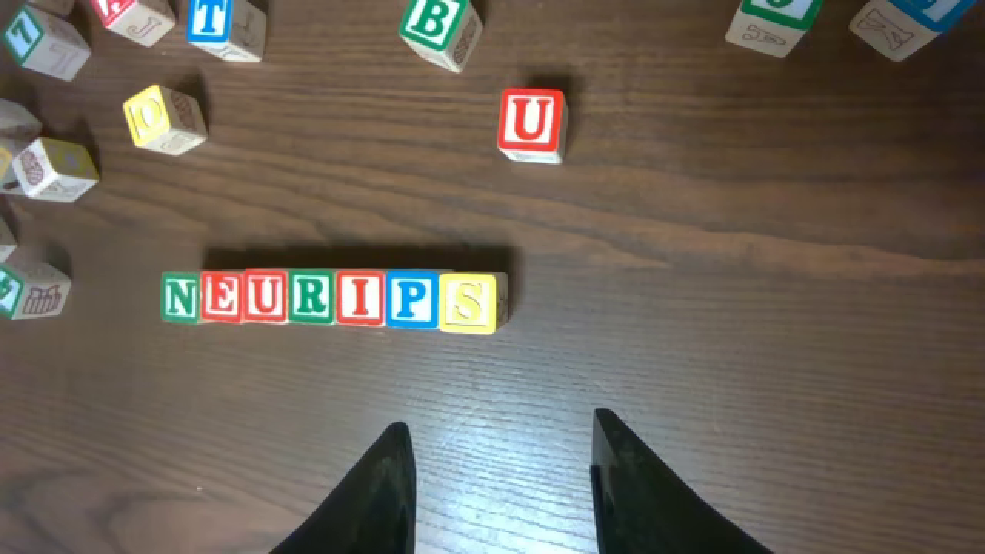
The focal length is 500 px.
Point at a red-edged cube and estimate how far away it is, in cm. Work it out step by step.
Pixel: (531, 108)
Edge pixels: (530, 160), (536, 90)
Span in the image = sqrt((536 - 530)^2 + (160 - 90)^2) = 70 px
True span ≈ 3.4 cm
Distance = focal length * true span / span in the image = 500 * 3.4 / 70 = 24.3 cm
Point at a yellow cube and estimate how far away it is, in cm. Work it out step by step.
Pixel: (473, 307)
Edge pixels: (472, 332), (474, 274)
Span in the image = sqrt((474 - 472)^2 + (332 - 274)^2) = 58 px
True span ≈ 3.0 cm
Distance = focal length * true span / span in the image = 500 * 3.0 / 58 = 25.9 cm
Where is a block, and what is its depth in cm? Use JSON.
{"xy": [442, 23], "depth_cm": 25.3}
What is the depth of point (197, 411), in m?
0.337
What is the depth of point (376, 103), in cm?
29.7
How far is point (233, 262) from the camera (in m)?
0.326
